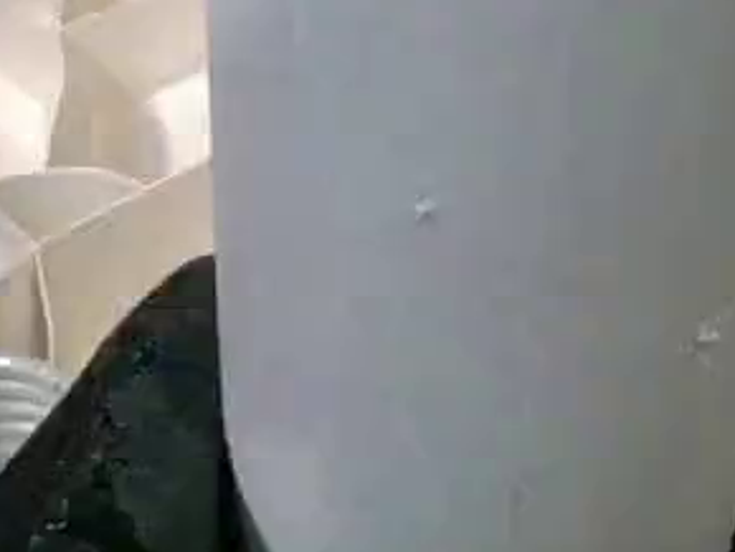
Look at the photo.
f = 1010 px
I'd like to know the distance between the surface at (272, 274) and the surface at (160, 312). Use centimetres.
They're about 2.4 cm apart.
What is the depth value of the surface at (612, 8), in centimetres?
Its depth is about 5.2 cm.
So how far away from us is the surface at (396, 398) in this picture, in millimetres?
I'd say 64 mm.
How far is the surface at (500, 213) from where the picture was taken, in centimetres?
Depth: 5.7 cm.
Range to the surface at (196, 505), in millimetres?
72 mm from the camera.
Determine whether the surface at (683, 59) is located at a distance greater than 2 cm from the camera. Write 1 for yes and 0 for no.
1
